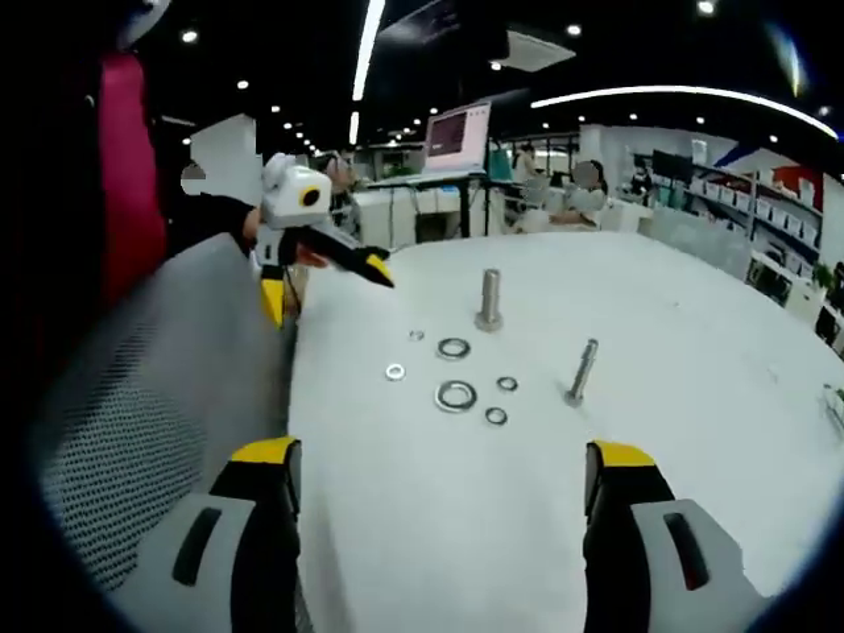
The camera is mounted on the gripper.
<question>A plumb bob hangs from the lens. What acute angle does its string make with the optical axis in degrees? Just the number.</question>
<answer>59</answer>
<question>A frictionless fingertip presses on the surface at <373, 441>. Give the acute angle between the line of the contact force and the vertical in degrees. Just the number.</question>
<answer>0</answer>
